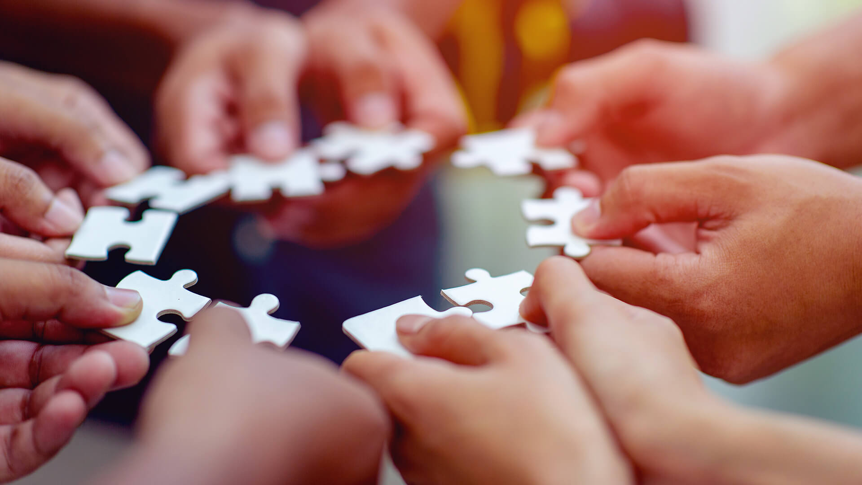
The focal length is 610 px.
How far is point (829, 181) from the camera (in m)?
0.221
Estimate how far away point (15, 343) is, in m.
0.200
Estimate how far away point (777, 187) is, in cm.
21.7
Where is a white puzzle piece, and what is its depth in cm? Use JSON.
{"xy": [255, 324], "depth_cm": 20.1}
